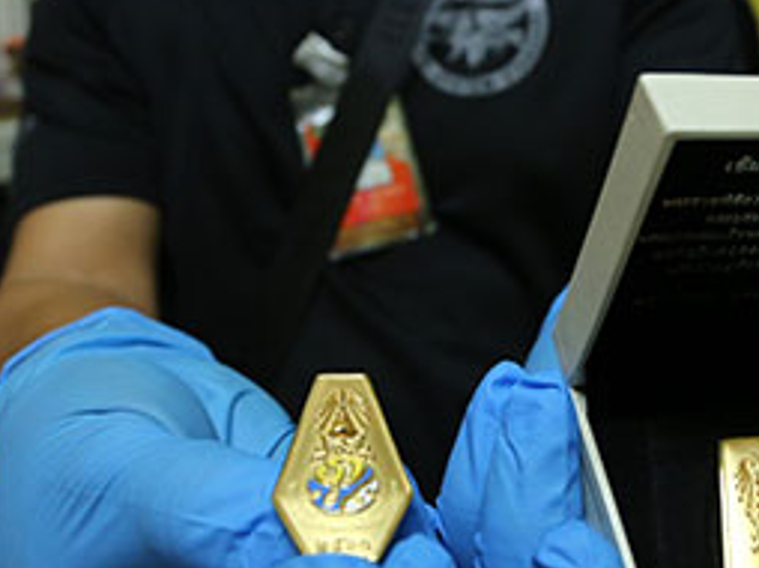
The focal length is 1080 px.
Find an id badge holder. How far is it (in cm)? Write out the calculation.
Position in the image: (380, 168)
Endpoints: (306, 37), (401, 240)
Span in pixels = sqrt((401 - 306)^2 + (240 - 37)^2) = 224 px
Real span ≈ 9.7 cm
Depth = focal length * real span / span in pixels = 1080 * 9.7 / 224 = 46.8 cm
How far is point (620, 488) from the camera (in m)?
0.39
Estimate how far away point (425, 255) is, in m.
0.49
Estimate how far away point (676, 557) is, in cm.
37.6
